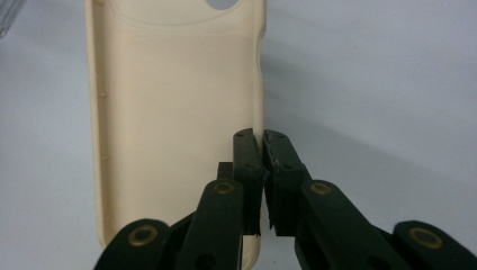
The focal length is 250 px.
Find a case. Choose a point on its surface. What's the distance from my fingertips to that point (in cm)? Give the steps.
Where the fingertips would meet: pixel (257, 148), depth ~ 11.2 cm
Case: pixel (174, 47), depth ~ 9.2 cm
Forward = object depth - fingertip depth = 9.2 - 11.2 = -2.0 cm
Right of the fingertips ~ -3.3 cm
Down from the fingertips ~ -3.9 cm
Straight-line distance = sqrt(forward**2 + right**2 + down**2) = sqrt((-2.0)**2 + (-3.3)**2 + (-3.9)**2) = 5.5 cm
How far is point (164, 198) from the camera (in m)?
0.097
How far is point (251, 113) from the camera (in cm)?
9.0
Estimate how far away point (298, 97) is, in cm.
15.5
